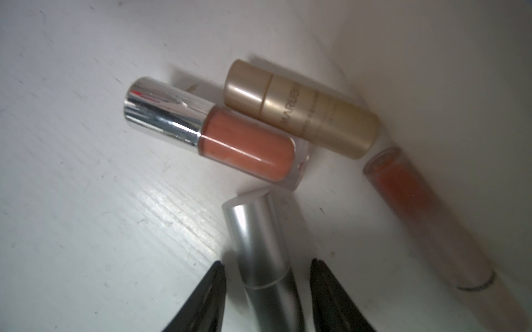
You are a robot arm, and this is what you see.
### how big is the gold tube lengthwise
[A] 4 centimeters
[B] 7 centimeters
[B]

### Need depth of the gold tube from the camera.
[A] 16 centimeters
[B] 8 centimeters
[B]

